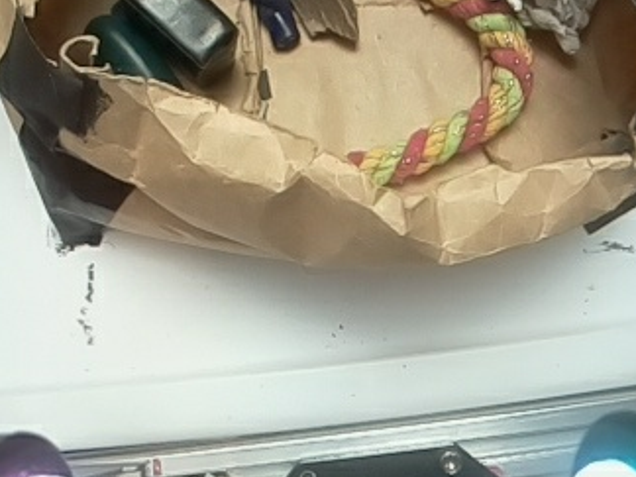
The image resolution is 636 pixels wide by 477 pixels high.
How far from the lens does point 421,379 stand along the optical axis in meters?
0.290

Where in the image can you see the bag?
[303,189]

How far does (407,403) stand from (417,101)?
0.138 metres

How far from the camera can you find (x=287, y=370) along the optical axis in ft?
0.955

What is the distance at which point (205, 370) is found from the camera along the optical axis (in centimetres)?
29.2

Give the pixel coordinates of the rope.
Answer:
(505, 59)

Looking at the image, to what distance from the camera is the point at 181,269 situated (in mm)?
295

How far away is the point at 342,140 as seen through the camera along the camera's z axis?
301mm

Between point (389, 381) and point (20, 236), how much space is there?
7.20 inches

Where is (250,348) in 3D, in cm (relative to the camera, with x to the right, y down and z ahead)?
(-3.1, 5.0, 29.2)

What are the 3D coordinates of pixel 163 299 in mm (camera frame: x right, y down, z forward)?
(-70, 28, 294)

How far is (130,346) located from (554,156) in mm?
212

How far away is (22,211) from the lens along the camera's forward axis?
0.298 meters

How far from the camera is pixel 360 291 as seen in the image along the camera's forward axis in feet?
0.963

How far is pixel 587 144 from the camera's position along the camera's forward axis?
29.4 cm

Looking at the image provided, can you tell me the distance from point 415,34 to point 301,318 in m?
0.143
